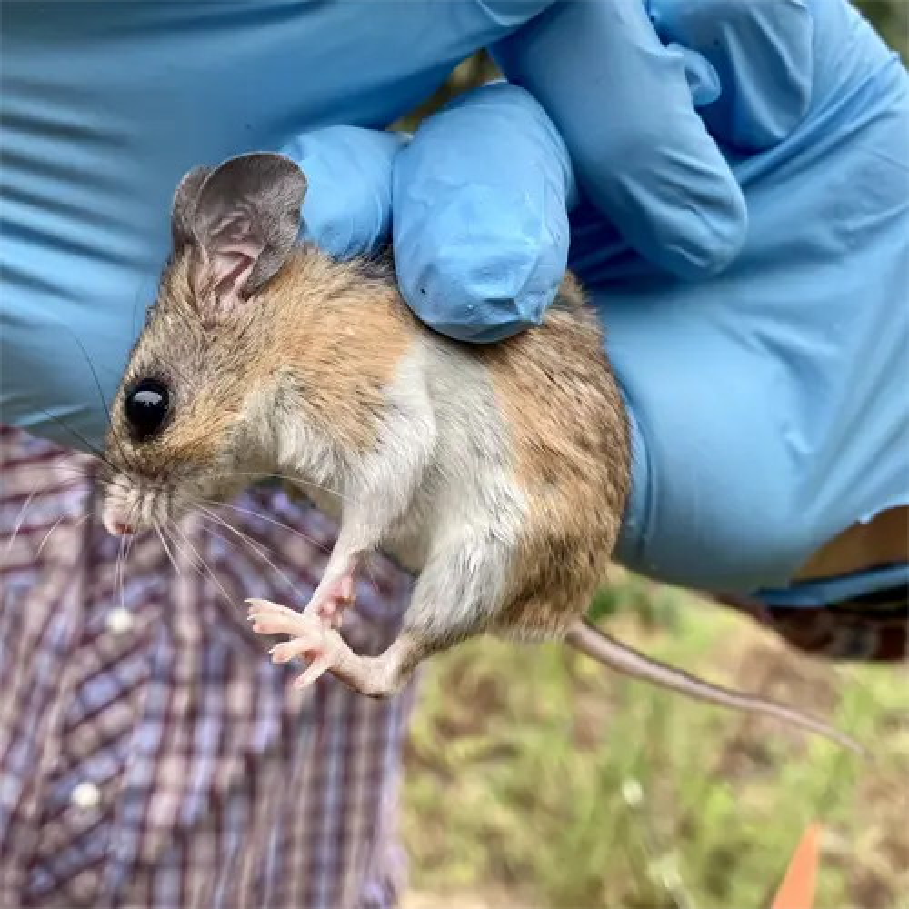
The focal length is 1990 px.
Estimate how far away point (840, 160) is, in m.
0.253
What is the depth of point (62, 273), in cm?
23.0
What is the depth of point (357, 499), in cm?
21.6
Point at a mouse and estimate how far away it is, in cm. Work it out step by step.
Position in the image: (382, 440)
Endpoints: (159, 288), (862, 751)
Size in the image = √((862 - 159)² + (751 - 288)²) = 842 px
Physical size ≈ 9.3 cm
Distance from the camera = focal length · physical size / size in the image = 1990 · 9.3 / 842 = 22.0 cm
